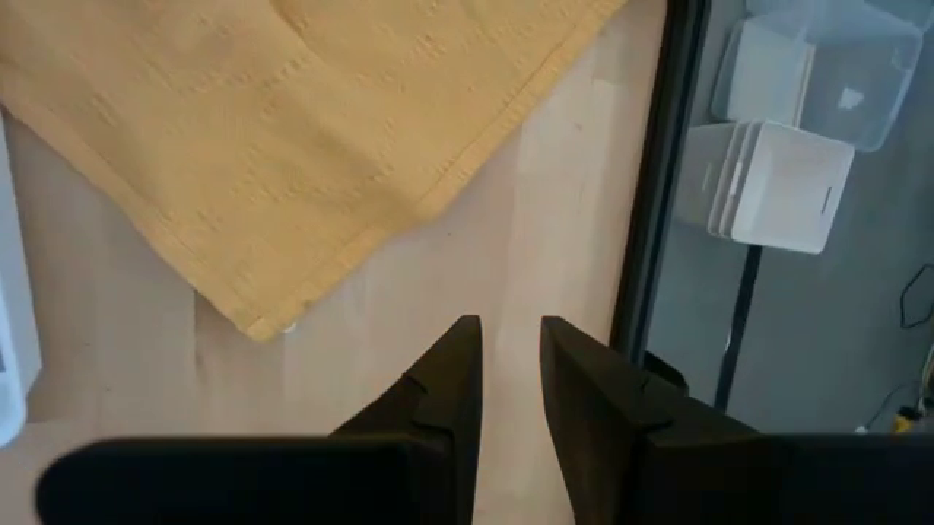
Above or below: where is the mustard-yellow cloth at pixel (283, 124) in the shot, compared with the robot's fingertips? The mustard-yellow cloth at pixel (283, 124) appears above the robot's fingertips in the shot.
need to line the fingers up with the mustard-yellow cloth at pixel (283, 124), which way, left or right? The side of the gripper that the mustard-yellow cloth at pixel (283, 124) is on is the left.
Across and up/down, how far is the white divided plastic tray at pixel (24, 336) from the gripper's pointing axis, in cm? To center the white divided plastic tray at pixel (24, 336) on the tool axis, the gripper moves 21.0cm left and 5.1cm down.
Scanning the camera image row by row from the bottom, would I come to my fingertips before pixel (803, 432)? No.
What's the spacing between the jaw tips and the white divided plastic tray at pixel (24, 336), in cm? Straight-line range from the fingertips to the white divided plastic tray at pixel (24, 336): 23.4cm.
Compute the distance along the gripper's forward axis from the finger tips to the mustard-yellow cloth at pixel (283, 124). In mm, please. In the gripper's forward direction, the gap from the tips to the mustard-yellow cloth at pixel (283, 124) measures 158mm.
